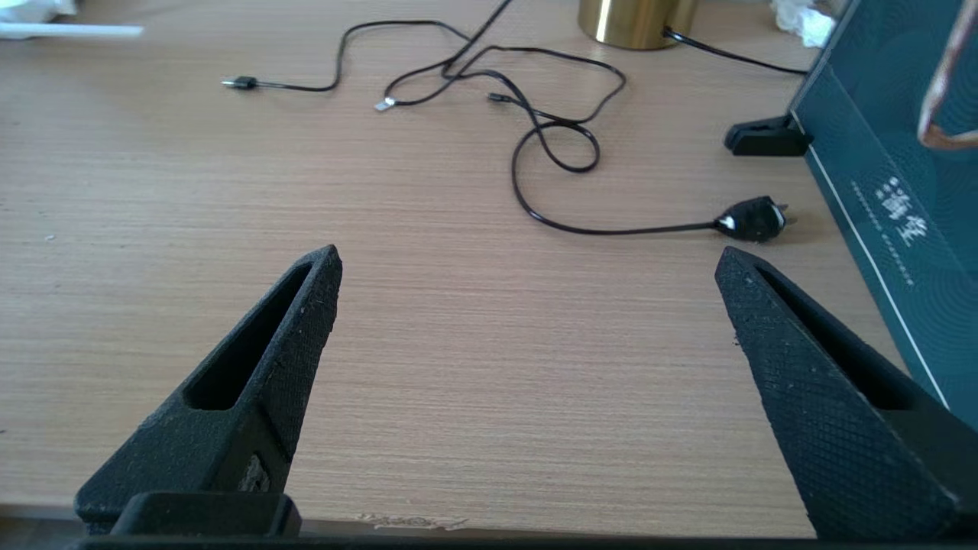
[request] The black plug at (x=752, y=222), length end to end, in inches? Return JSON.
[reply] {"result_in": 1.8}
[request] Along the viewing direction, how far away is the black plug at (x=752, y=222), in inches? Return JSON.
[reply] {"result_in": 13.2}
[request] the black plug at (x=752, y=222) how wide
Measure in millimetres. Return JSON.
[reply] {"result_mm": 30}
